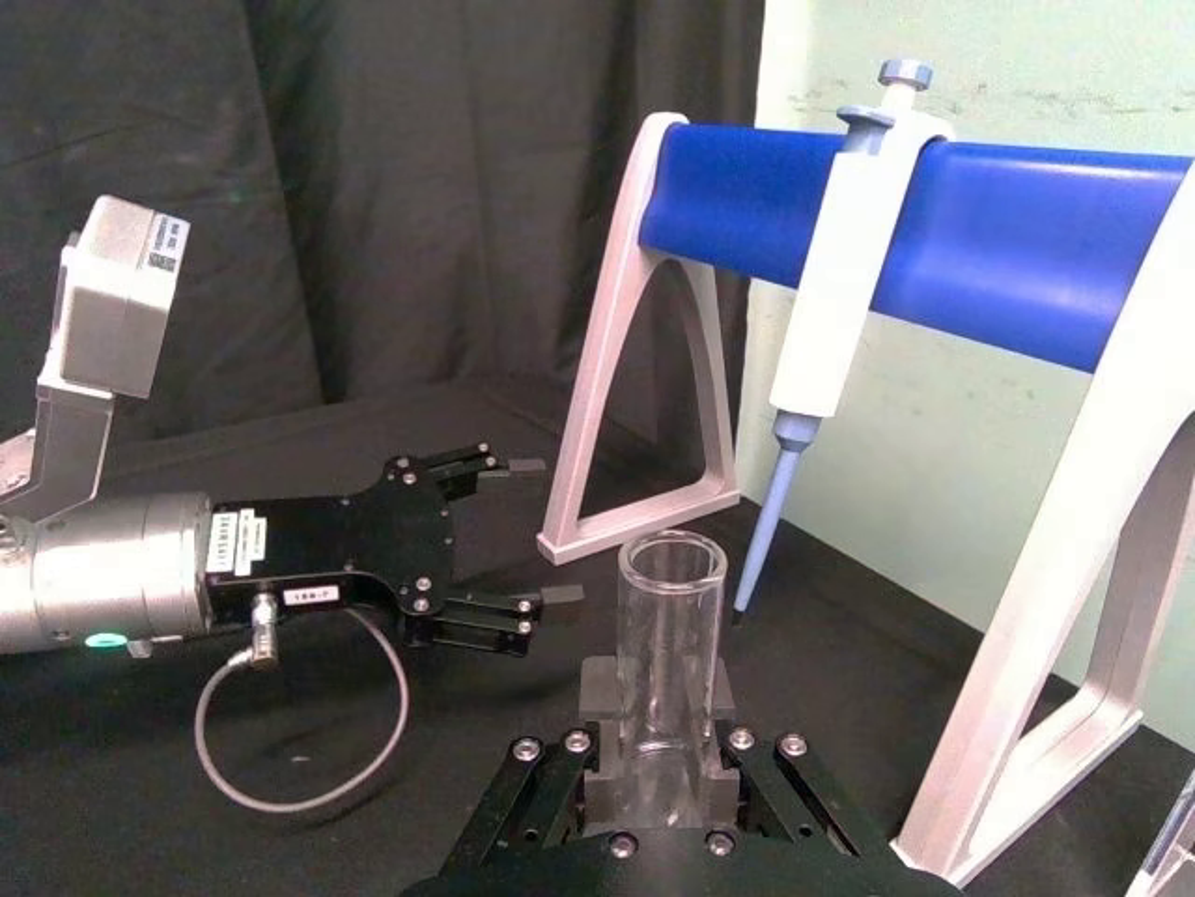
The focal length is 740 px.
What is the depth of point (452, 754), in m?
0.35
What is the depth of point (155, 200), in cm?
57.3
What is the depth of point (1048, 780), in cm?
32.5
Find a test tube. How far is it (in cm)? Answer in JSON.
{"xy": [674, 569], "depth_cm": 13.9}
